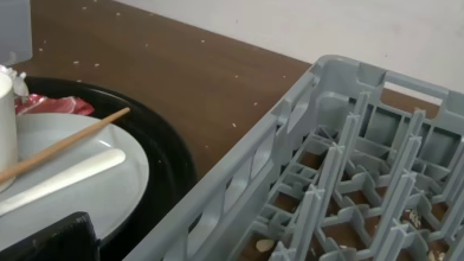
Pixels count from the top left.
Tell me if the red wrapper @ (34, 104) is further right than the fingers.
(1) No
(2) Yes
1
Would moving the gripper 320 mm in its pointing direction leave it still before the pale grey round plate @ (105, 196)?
(1) Yes
(2) No
2
If we only count the gripper's forward direction, how far is the red wrapper @ (34, 104) from the fingertips?
(1) 444 mm
(2) 282 mm
2
